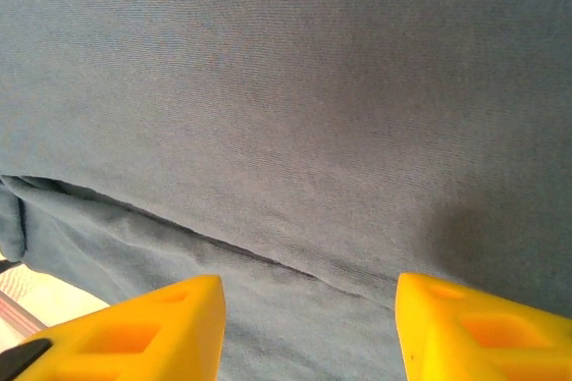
Give the along-axis distance from the fingertip plane to the cloth seen at x=338, y=51.
approx. 2.1 centimeters
Up or down from the gripper's aim in the wrist cam: how far to the cloth seen at x=338, y=51?
5.2 centimeters up
How much do the fingers need to go left or right to get in line with the cloth seen at x=338, y=51?
0.6 centimeters to the right
